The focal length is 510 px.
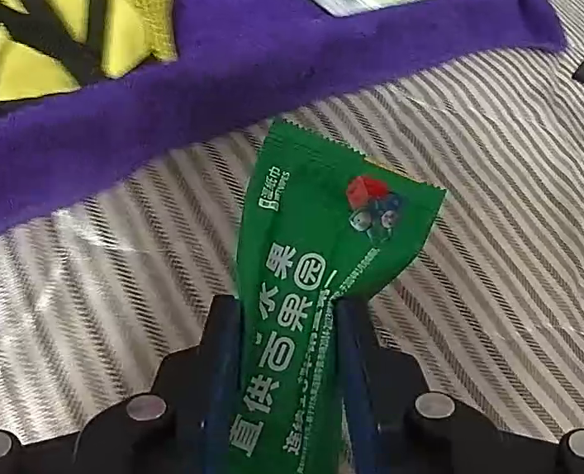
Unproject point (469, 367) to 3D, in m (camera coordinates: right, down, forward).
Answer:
(0.060, 0.045, 0.161)

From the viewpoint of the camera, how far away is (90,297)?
0.483 feet

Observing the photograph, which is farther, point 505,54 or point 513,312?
point 505,54

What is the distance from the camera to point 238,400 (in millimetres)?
118

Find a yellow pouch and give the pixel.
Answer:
(29,34)

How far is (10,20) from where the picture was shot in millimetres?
146

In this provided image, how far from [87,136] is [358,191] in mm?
82

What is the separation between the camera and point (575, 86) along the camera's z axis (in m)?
0.259

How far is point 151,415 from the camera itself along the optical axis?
0.254ft

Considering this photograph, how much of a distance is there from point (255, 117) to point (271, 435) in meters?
0.118

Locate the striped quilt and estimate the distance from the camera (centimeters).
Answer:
(542, 267), 18.8 centimeters

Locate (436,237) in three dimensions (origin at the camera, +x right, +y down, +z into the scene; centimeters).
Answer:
(5.4, 0.1, 18.4)

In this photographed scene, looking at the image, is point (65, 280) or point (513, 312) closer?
point (65, 280)

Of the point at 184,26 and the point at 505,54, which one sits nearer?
the point at 184,26

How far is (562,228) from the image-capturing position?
7.92 inches

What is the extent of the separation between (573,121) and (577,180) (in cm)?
4.4

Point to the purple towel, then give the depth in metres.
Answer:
(211, 70), 0.156 metres

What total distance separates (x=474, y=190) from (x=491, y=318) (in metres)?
0.057

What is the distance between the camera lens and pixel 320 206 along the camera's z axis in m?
0.137

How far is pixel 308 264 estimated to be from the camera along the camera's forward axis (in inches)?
5.11
